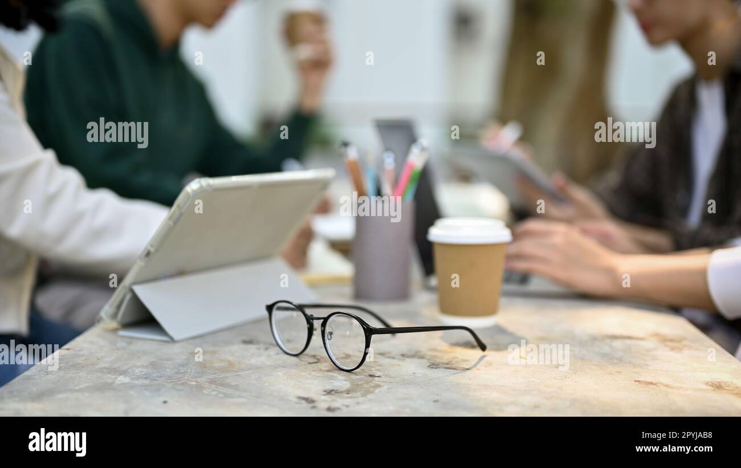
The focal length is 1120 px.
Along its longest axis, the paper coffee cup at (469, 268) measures 10.4cm.
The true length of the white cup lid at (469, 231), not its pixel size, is 8.0cm.
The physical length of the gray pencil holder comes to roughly 10.7cm.
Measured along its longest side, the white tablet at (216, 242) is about 25.6cm.
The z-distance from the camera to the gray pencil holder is 119.4cm.
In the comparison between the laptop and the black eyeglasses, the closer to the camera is the black eyeglasses.
